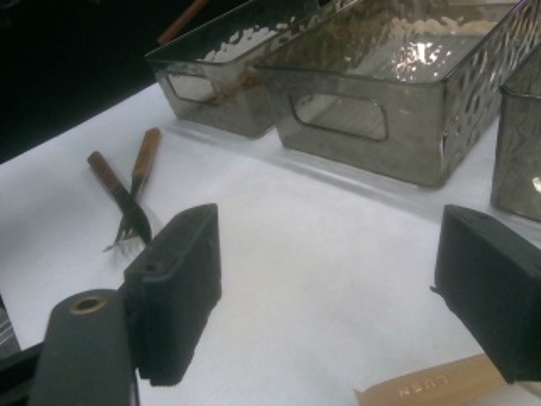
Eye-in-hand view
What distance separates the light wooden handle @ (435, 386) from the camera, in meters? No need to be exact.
It's about 0.14 meters away.
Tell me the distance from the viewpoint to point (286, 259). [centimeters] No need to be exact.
Depth: 23 centimeters.
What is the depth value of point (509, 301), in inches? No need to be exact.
3 inches, roughly.
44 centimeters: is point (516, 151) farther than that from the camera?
no
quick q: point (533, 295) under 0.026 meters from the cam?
no
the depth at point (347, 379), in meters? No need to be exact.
Somewhere near 0.17 meters.
